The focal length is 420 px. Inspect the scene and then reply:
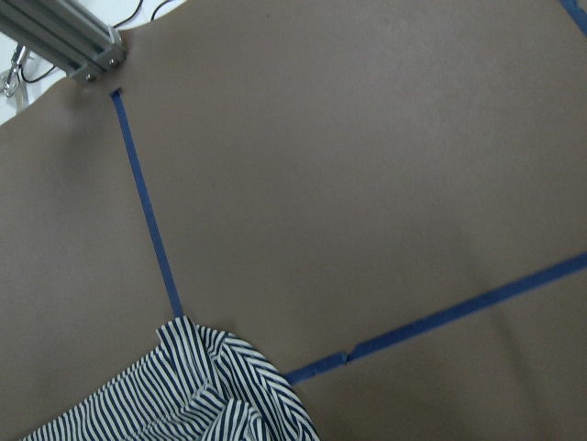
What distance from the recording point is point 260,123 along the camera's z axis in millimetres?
391

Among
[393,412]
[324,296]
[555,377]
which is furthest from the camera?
[324,296]

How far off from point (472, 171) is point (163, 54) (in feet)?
1.088

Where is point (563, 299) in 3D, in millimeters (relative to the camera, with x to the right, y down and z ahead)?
(179, 54, 281)

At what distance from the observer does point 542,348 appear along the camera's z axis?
28.0 centimetres

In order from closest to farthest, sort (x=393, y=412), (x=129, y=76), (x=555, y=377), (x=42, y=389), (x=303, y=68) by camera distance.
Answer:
(x=555, y=377)
(x=393, y=412)
(x=303, y=68)
(x=42, y=389)
(x=129, y=76)

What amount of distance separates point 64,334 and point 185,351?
0.153 metres

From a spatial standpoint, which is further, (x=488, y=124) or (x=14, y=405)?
(x=14, y=405)

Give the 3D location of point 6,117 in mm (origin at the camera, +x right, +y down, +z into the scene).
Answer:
(-458, -162, 673)

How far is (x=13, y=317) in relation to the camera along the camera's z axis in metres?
0.445

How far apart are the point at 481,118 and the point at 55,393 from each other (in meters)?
0.454

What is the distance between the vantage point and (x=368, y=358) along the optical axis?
1.036 feet

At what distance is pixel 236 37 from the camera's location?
0.422 meters

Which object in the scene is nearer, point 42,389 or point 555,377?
point 555,377

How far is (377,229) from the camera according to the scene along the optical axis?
0.333m

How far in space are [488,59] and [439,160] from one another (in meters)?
0.089

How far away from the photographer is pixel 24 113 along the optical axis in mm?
505

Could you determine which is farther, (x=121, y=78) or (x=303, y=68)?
(x=121, y=78)

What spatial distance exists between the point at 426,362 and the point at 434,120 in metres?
0.184

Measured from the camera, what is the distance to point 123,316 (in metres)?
0.398

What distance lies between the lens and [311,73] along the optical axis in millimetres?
384

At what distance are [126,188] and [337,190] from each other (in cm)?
22.0

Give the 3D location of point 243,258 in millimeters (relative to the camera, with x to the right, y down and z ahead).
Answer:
(-44, 34, 367)
